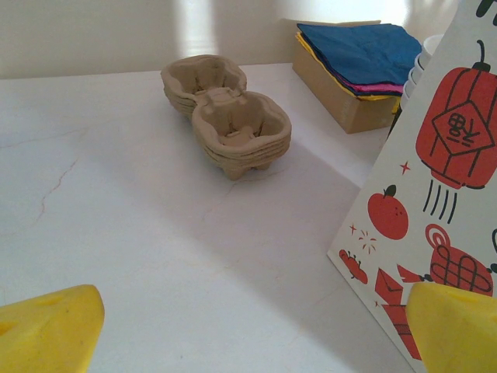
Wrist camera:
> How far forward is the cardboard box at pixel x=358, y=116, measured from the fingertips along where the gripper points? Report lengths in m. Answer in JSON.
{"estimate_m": 0.365}
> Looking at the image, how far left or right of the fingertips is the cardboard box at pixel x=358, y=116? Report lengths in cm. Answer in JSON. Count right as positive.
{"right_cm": 15.1}
